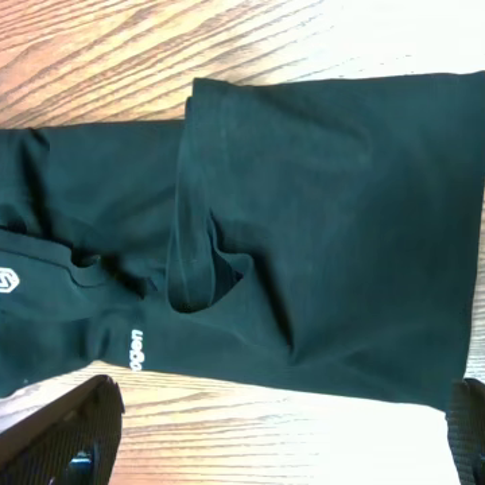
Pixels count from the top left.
distance camera the fabric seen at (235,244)
Give it in m.

I'd say 0.281 meters.

In this wrist-cam shot, is the fabric on the left or the right side of the fingers?

Left for the fabric.

